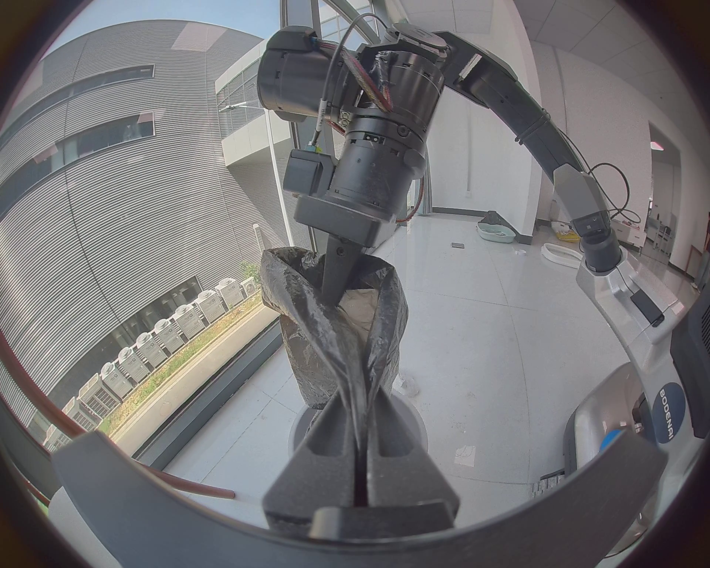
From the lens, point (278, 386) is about 23.5 inches away.
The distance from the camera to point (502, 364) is 22.1 inches.
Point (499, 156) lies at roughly 76.9 inches from the camera.
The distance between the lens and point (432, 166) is 97.8 inches.
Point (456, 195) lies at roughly 101.0 inches from the camera.
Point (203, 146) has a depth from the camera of 16.7 inches.
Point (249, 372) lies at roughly 24.6 inches from the camera.
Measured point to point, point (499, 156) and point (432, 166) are 39.1 inches apart.
